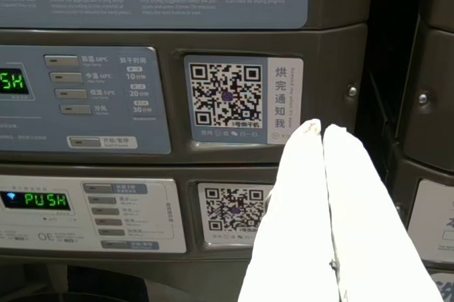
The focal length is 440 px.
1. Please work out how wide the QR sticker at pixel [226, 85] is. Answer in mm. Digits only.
61
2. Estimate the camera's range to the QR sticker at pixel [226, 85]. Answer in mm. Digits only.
380
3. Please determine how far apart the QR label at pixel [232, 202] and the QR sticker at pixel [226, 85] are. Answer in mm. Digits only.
134
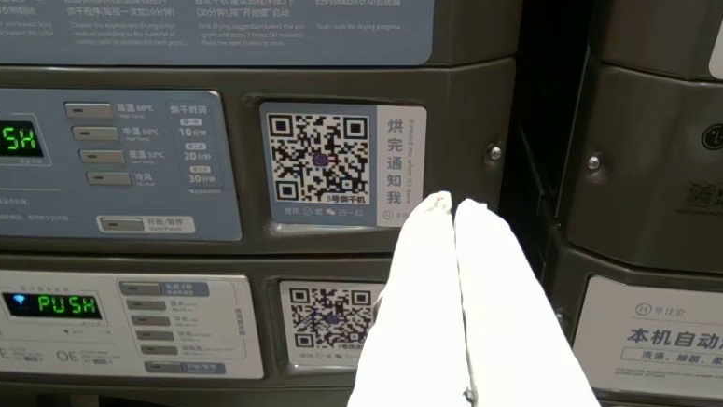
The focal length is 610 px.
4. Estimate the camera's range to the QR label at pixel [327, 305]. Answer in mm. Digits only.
458
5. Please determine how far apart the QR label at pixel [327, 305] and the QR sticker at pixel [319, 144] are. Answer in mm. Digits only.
132
